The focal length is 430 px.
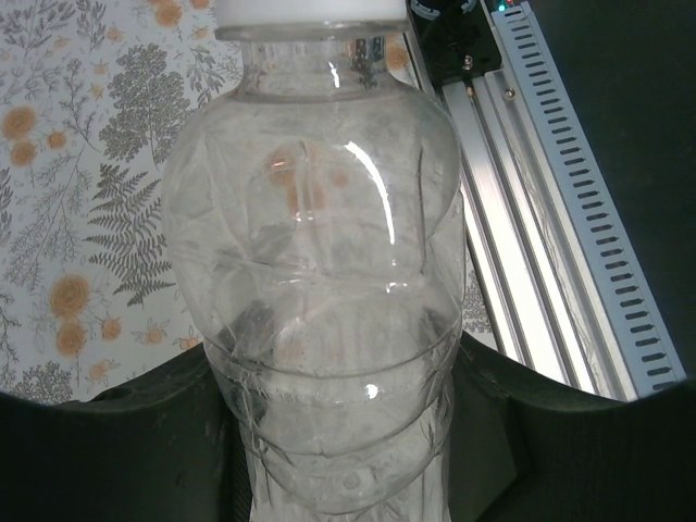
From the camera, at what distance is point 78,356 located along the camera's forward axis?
38.3cm

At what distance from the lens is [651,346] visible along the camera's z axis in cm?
33.7

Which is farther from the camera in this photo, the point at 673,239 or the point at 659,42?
the point at 659,42

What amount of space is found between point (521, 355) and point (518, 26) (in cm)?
32.6

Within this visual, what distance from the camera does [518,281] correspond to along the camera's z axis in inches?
14.24

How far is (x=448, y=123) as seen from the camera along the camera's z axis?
405 millimetres

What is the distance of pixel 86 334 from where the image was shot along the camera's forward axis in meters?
0.388

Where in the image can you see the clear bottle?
(327, 306)

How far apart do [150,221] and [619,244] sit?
42.7 cm

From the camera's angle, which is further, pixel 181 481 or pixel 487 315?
pixel 487 315

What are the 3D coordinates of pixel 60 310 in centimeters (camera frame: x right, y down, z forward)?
(-26.7, 4.6, 39.7)

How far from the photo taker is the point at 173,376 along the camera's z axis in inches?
3.41

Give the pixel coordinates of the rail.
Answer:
[544,218]

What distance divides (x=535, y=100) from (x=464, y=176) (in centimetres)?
10.5

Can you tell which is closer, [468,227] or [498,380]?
[498,380]

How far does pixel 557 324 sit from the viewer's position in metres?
0.349

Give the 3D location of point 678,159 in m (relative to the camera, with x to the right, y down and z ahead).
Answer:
(0.298, -0.091, 0.375)

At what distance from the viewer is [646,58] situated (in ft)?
1.327

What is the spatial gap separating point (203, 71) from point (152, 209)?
0.162 metres
